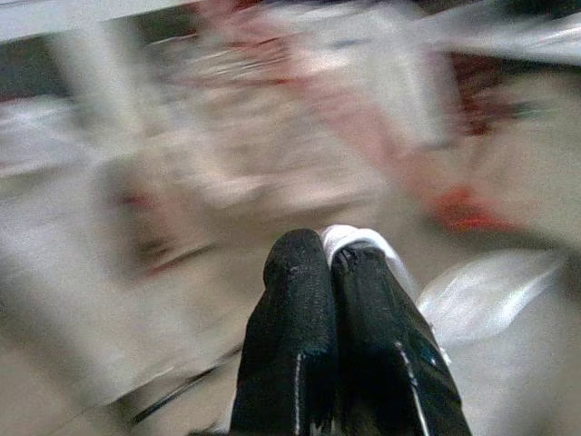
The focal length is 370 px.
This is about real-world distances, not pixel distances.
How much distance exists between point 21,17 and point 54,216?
0.583 metres

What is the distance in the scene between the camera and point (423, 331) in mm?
64

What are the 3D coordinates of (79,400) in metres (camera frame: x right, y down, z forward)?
(-0.514, 0.435, 0.888)

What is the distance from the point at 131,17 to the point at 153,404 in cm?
90.9

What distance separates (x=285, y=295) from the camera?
0.220 feet

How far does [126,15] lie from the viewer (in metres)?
0.824

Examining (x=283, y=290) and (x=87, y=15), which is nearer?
(x=283, y=290)

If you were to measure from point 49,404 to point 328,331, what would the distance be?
109.8 cm

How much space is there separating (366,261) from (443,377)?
0.083ft

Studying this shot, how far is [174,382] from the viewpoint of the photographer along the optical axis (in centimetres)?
90.1

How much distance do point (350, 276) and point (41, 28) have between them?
3.314ft

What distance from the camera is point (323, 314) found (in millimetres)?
64

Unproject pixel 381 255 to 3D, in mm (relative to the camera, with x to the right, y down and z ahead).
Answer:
(19, 8, 79)

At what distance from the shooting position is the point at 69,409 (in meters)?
0.873

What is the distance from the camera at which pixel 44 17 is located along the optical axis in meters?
0.795

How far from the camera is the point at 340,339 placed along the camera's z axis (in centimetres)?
6.5

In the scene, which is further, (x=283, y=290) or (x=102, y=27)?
(x=102, y=27)

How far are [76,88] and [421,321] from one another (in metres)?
1.030

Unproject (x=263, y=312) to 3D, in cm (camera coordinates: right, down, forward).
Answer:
(-0.5, 1.7, 6.7)

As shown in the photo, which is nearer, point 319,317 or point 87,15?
point 319,317

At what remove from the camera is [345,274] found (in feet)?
0.241
